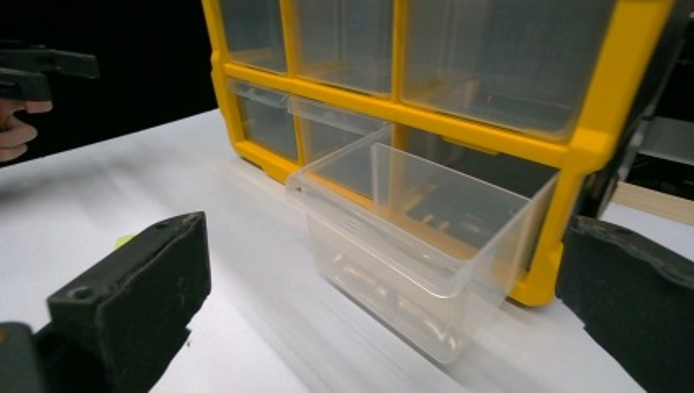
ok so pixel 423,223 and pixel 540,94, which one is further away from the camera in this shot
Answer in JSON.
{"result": "pixel 423,223"}
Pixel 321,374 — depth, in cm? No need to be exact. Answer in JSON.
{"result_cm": 21}
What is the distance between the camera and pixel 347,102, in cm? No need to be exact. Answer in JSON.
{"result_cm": 29}
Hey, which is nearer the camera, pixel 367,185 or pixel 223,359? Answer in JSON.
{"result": "pixel 223,359"}
